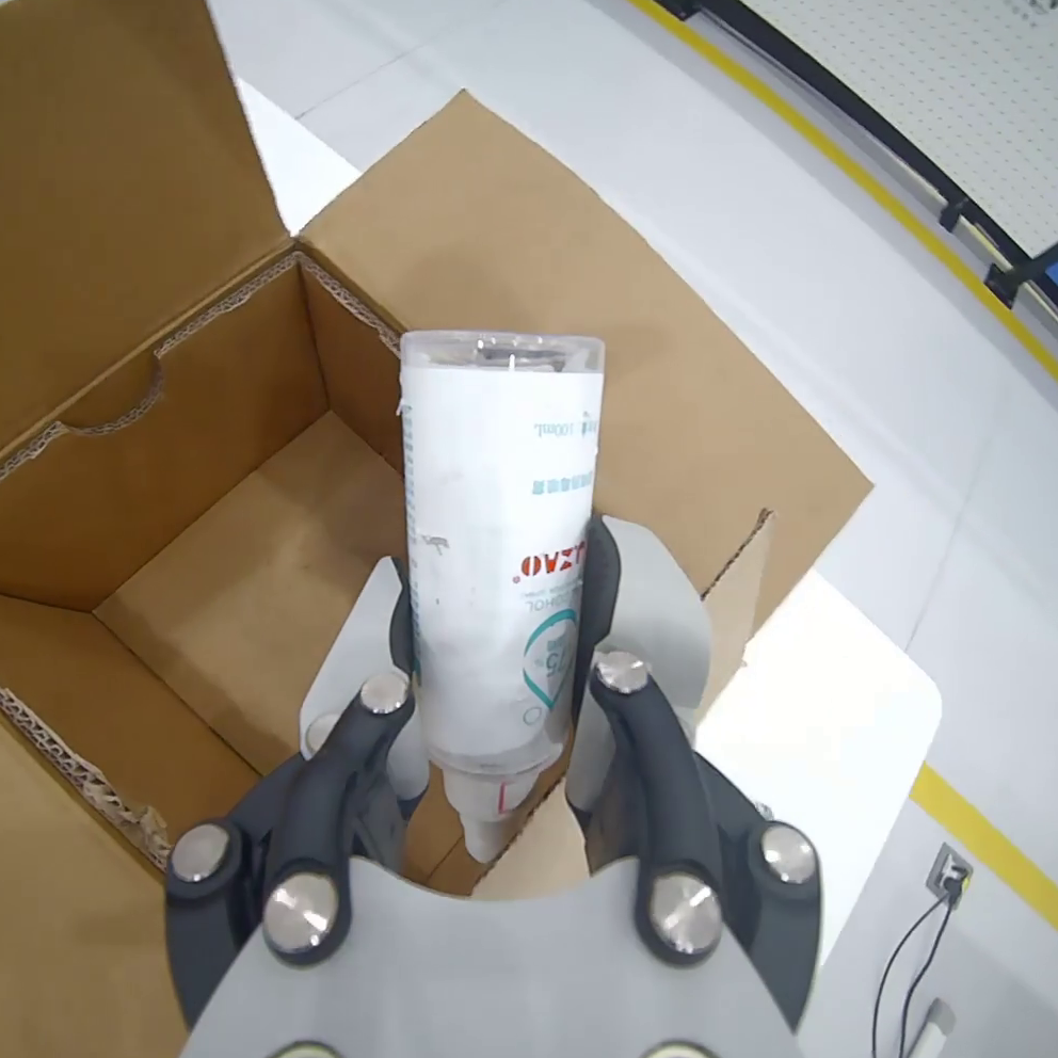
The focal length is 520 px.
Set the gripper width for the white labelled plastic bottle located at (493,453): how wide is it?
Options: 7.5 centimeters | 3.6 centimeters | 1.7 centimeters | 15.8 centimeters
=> 3.6 centimeters
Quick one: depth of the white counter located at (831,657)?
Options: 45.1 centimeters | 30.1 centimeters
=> 45.1 centimeters
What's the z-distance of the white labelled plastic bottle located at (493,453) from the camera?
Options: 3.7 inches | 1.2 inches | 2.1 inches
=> 3.7 inches
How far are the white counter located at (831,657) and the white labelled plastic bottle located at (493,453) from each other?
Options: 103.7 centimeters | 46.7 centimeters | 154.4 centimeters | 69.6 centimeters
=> 46.7 centimeters
